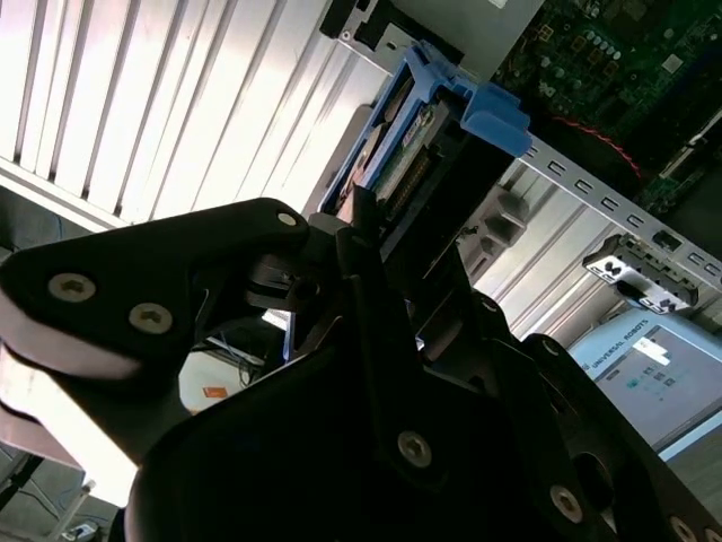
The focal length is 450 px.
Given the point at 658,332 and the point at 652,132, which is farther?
the point at 658,332

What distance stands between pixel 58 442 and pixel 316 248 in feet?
0.215

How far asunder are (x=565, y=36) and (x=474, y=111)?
0.331 metres

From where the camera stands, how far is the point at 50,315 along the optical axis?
0.210 feet

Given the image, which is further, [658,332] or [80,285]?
[658,332]

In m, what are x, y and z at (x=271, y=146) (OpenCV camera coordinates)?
(-0.092, -0.127, 0.463)

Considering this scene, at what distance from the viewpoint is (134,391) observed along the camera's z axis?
0.068 metres

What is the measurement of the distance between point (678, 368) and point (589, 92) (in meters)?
0.347

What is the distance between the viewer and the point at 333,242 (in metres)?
0.118

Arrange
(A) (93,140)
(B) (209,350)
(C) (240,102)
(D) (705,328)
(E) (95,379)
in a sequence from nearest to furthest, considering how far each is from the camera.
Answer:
1. (E) (95,379)
2. (C) (240,102)
3. (A) (93,140)
4. (D) (705,328)
5. (B) (209,350)

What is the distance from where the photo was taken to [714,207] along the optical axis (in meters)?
0.389

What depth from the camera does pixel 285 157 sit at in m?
0.468

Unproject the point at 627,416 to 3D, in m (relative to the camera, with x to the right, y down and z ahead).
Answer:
(0.342, 0.189, 0.564)

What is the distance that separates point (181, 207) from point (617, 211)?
17.13 inches

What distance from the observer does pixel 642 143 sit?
385 mm

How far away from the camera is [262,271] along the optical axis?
0.346ft

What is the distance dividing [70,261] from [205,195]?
0.451m

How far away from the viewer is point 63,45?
43.2 cm

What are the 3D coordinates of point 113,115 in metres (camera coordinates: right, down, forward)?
(-0.258, -0.159, 0.463)

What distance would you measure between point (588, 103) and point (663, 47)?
2.66 inches

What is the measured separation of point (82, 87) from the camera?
45.0 centimetres

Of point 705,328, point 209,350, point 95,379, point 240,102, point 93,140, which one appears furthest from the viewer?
point 209,350

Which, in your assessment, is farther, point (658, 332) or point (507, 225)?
point (658, 332)
